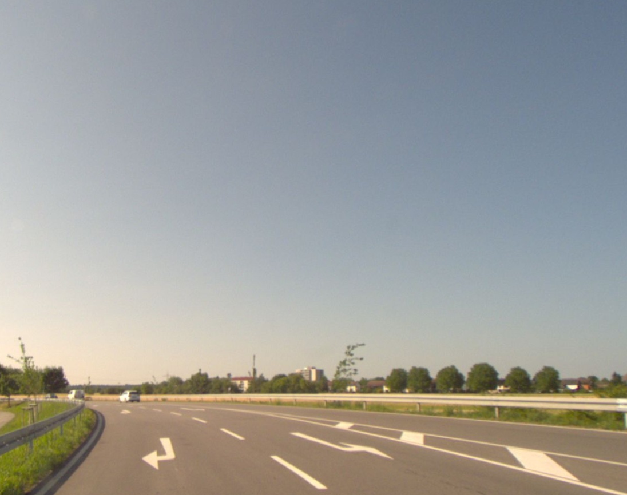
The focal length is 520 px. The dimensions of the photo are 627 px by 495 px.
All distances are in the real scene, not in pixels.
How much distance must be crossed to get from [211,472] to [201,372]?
54987 mm

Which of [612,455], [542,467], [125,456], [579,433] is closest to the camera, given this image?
[542,467]

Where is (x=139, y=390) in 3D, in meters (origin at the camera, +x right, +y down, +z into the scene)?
(-21.12, 16.71, 59.69)

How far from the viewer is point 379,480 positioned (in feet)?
26.2

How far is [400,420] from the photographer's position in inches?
744

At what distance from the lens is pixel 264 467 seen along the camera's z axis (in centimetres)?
887

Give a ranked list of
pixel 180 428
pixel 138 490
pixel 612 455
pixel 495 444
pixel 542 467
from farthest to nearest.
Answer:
pixel 180 428
pixel 495 444
pixel 612 455
pixel 542 467
pixel 138 490

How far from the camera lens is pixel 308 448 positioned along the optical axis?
1126 cm

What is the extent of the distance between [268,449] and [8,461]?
5603 mm

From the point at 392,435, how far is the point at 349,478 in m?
6.42

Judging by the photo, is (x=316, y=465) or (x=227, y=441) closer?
(x=316, y=465)

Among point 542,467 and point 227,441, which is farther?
point 227,441

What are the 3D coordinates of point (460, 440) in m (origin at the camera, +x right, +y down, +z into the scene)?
(3.43, 4.55, 12.91)

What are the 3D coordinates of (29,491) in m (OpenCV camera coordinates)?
(-4.16, 3.48, 6.49)

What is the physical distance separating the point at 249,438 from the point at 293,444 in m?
1.88

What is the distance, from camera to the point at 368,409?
2440cm

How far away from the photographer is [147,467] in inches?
345

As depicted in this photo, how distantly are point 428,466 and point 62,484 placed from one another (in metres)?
6.29

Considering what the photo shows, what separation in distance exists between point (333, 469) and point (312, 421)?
33.2ft

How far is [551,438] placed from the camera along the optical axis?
1356 cm

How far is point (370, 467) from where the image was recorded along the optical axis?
9.02 metres

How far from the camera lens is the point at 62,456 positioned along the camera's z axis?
9.37 m

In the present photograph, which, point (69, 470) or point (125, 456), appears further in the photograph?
point (125, 456)
